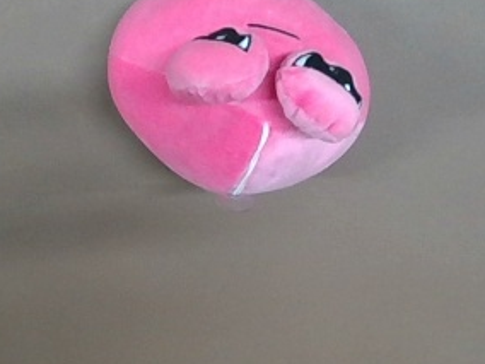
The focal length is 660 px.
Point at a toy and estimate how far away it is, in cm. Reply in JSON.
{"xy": [238, 81], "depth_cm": 35.2}
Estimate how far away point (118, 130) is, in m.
0.560
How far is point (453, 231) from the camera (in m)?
0.574
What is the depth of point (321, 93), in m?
0.362
